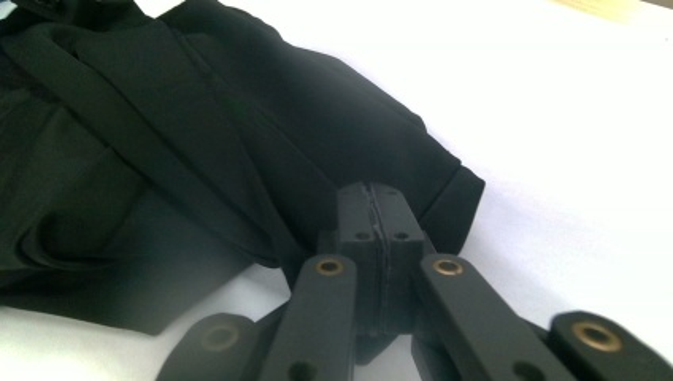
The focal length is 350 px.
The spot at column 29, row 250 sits 10.7 centimeters from the camera.
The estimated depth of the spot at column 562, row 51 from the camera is 23.1 centimeters.
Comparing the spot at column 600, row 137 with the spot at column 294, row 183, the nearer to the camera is the spot at column 294, row 183.
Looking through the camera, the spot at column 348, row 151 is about 14.3 centimeters away.
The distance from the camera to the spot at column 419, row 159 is 14.7 centimeters.
